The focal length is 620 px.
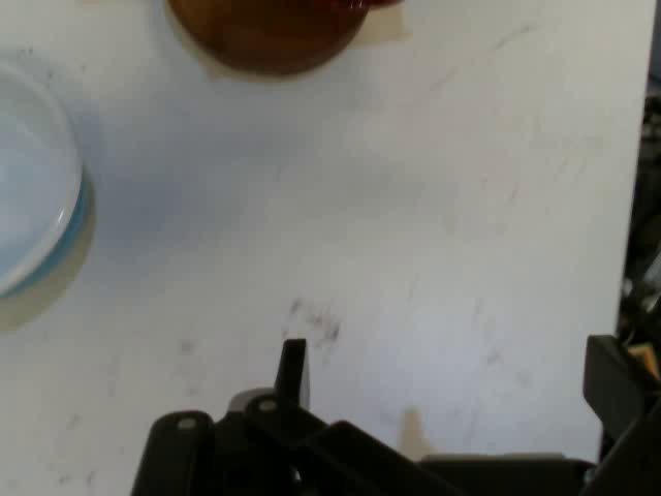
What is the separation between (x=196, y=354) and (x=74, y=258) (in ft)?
0.331

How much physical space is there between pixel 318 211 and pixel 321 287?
0.050m

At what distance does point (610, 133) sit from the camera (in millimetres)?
409

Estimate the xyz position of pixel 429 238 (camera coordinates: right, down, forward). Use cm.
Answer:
(6.2, -0.6, 39.5)

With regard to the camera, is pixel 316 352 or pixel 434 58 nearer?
pixel 316 352

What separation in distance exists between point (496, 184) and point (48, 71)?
31.0 cm

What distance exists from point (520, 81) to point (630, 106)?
2.87 inches

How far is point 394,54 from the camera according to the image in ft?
1.401

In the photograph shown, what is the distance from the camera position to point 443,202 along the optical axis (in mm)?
400

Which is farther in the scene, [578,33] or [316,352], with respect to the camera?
[578,33]

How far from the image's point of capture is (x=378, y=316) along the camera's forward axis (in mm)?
383

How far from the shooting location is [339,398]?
1.220ft

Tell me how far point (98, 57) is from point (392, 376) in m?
0.292

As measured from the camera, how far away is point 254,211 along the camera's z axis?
1.320 feet

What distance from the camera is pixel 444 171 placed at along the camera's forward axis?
40.6 cm

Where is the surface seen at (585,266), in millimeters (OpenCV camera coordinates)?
(156, 12, 388)

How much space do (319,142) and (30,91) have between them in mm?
172

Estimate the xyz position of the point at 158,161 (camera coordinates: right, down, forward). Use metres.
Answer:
(-0.114, -0.056, 0.413)

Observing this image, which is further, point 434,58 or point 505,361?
point 434,58

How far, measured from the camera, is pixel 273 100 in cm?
42.1

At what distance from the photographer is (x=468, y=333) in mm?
379
